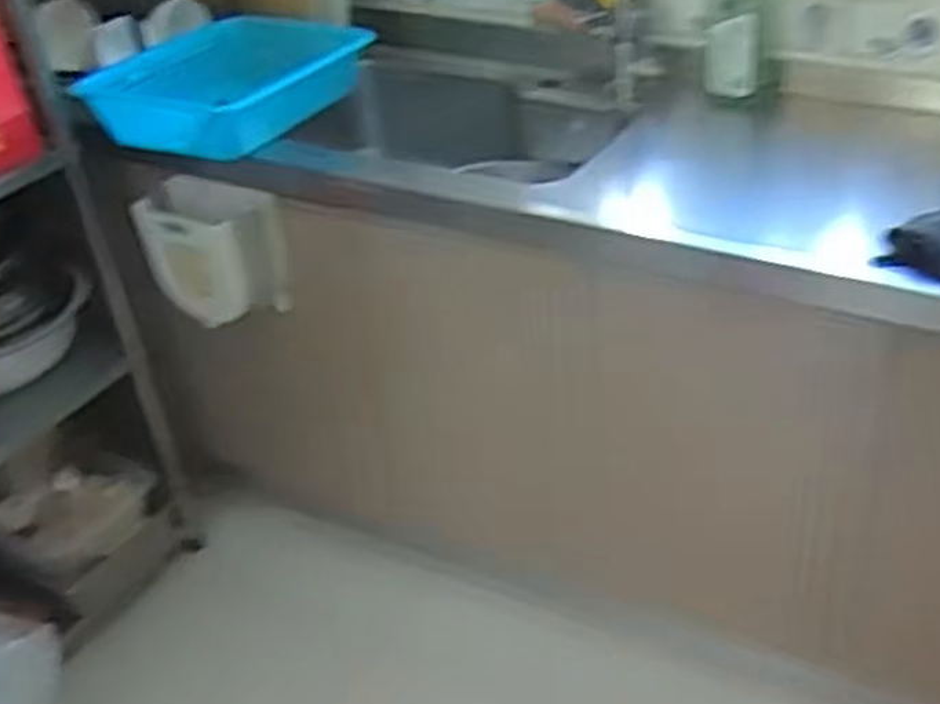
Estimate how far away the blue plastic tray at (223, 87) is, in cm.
165.4
